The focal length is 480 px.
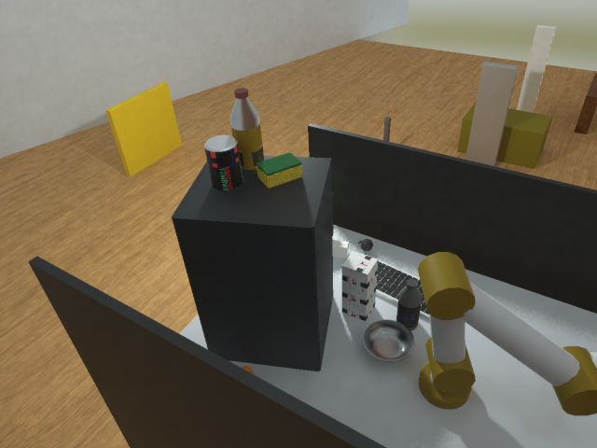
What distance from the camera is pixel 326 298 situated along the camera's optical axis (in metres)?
1.319

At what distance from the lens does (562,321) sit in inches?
53.97

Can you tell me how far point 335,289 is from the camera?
1519 mm

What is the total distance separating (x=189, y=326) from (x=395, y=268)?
679mm

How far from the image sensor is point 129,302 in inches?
98.94

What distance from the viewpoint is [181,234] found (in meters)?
1.058

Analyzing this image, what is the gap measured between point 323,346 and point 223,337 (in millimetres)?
274

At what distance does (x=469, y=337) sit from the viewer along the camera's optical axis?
1.345 metres

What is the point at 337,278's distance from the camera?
155.8 centimetres

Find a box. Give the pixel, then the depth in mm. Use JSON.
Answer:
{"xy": [358, 286], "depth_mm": 1335}

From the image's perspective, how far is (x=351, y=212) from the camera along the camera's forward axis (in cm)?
183.7

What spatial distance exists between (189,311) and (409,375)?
1460 millimetres

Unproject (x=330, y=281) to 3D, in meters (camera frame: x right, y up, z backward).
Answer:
(0.094, -0.167, -1.388)

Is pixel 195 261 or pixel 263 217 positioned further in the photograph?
pixel 195 261

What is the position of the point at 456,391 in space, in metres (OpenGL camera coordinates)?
(0.380, -0.403, -1.145)

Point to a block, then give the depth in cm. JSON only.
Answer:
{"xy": [340, 248], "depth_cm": 161.0}

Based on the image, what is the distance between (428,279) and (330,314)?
0.517 metres

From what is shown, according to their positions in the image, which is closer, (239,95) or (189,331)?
(239,95)

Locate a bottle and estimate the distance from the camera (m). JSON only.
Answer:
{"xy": [409, 305], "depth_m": 1.308}

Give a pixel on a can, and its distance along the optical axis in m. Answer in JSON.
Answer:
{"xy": [224, 162], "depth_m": 1.052}

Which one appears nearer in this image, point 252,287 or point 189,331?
point 252,287
